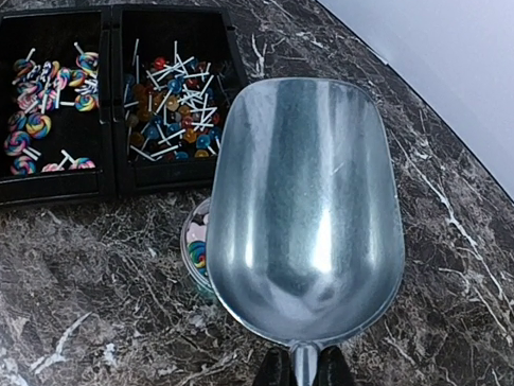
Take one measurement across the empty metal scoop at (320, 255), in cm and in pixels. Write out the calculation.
Physical size ≈ 5.7 cm
Opposite edges: (208, 255), (404, 255)
Apparent size = 404 - 208 = 196 px
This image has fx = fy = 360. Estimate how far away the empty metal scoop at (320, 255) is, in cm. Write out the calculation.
Distance = focal length × physical size / apparent size = 360 × 5.7 / 196 = 10.5 cm
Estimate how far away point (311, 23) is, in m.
0.52
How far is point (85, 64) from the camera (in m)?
0.31
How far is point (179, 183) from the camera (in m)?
0.28
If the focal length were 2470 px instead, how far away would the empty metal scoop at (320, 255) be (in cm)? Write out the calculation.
Distance = focal length × physical size / apparent size = 2470 × 5.7 / 196 = 71.8 cm
